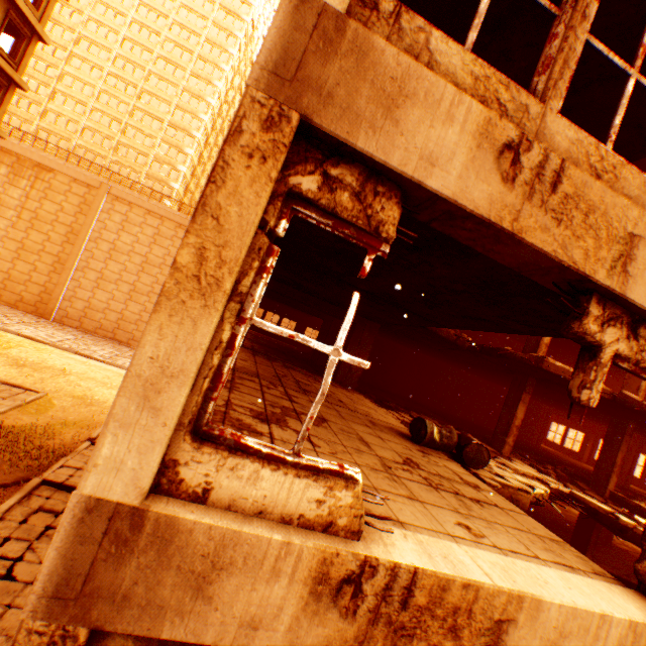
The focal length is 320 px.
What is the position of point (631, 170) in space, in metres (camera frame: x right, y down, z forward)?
(2.48, -1.23, 2.60)

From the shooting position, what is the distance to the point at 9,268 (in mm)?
38938

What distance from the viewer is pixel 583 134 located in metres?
2.48

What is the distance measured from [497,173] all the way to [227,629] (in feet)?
10.7

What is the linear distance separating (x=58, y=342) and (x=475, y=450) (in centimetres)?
3970

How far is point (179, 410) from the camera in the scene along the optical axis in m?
1.77

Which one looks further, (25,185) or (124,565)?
(25,185)

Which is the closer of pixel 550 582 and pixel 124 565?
pixel 124 565

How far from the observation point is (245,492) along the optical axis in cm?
198

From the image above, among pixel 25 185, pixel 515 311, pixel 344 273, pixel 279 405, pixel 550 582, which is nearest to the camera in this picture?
pixel 550 582

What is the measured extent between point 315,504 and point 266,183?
78.8 inches

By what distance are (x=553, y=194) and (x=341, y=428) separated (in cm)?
428

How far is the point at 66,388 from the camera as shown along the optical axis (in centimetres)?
2545

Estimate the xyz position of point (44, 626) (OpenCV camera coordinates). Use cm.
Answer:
(-142, 155, 165)

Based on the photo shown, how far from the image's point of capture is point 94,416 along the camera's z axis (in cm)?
2316

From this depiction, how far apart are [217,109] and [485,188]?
67.6 m

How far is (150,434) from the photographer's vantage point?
5.68 feet

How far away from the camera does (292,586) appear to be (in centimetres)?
194

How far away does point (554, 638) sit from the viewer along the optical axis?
7.96 ft

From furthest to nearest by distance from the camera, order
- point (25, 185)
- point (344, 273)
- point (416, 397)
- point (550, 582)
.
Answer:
point (25, 185) > point (416, 397) > point (344, 273) > point (550, 582)

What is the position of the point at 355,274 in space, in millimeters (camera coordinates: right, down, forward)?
(625, -932, 6152)

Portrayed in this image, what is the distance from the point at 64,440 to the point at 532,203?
81.4 feet

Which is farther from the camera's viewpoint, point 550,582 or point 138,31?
point 138,31
